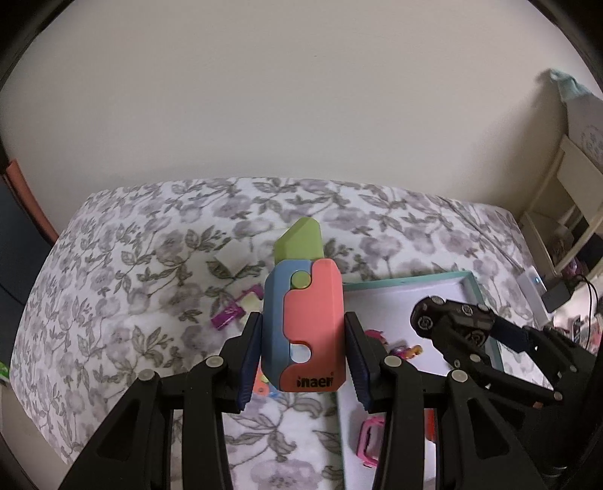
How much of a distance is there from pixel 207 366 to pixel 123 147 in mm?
652

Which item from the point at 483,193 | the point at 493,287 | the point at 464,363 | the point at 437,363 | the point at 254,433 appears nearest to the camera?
the point at 464,363

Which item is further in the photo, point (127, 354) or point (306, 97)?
point (306, 97)

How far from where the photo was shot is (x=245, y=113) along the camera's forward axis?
37.2cm

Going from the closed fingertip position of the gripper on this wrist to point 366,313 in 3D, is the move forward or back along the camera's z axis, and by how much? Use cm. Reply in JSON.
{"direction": "forward", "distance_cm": 15.4}

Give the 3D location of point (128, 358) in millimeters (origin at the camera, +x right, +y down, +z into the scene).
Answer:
(-252, 145, 246)

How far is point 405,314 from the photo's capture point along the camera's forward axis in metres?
0.281

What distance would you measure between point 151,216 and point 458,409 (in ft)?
1.777

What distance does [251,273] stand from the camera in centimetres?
32.9

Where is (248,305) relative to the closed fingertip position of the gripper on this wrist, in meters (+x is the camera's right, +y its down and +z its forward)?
(-0.064, 0.022, 0.144)

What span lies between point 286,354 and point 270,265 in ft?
0.798

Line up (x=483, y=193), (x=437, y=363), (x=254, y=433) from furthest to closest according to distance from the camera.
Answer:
(x=483, y=193) → (x=437, y=363) → (x=254, y=433)

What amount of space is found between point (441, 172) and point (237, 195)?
43.2cm

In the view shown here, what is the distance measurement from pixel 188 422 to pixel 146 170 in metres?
0.633

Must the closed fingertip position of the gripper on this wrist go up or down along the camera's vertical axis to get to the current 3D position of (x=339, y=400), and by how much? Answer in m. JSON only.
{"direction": "down", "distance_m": 0.110}

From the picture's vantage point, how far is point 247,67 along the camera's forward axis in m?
0.302

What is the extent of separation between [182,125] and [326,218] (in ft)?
1.215

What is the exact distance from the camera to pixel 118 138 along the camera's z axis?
402 millimetres

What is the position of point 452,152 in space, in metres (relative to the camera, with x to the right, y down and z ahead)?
(0.314, -0.220, 0.367)

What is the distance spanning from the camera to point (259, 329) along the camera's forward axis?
104mm

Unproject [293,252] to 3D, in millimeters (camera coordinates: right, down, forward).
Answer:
(-4, -3, 124)

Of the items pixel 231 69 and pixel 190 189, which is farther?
pixel 190 189

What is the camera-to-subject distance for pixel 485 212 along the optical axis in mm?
403

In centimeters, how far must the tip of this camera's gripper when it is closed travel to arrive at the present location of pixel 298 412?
16.4

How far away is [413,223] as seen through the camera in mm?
379

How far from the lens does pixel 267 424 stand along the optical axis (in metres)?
0.210
